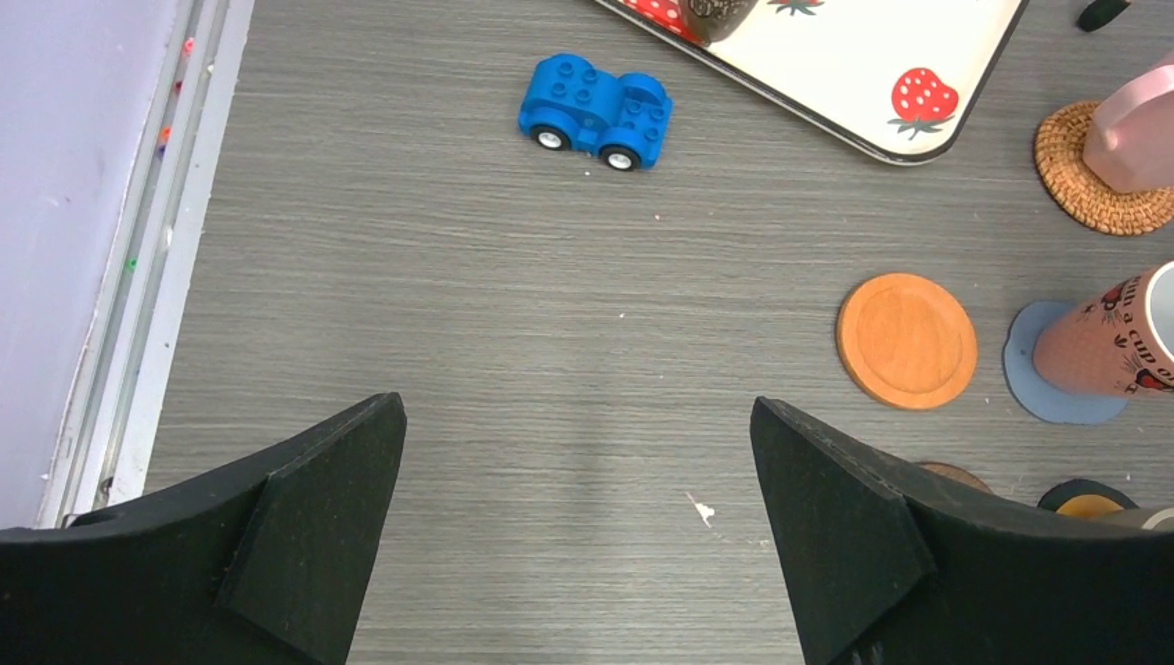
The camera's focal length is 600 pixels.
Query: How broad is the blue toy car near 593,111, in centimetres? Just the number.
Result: 4.9
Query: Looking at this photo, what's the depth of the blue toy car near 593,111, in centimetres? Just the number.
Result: 37.4
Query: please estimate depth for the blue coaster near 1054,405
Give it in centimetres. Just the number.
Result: 37.6
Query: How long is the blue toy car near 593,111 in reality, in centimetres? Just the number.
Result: 9.3
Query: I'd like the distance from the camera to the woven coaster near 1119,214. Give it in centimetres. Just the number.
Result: 41.2
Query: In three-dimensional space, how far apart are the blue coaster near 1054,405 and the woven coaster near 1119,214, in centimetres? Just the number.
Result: 15.2
